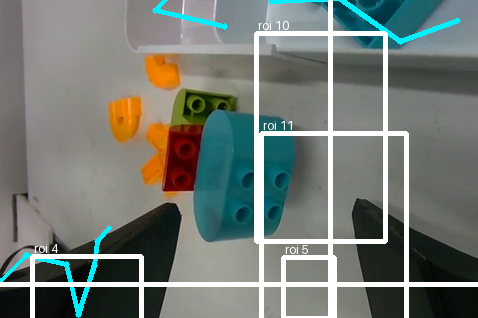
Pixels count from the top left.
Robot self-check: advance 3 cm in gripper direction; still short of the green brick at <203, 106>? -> yes
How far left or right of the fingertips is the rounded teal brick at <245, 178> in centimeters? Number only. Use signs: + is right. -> -0.8
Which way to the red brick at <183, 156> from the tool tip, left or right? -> left
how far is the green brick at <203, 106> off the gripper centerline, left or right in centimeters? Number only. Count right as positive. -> -3.8
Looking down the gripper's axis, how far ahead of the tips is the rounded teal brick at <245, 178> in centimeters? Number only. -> 1.0
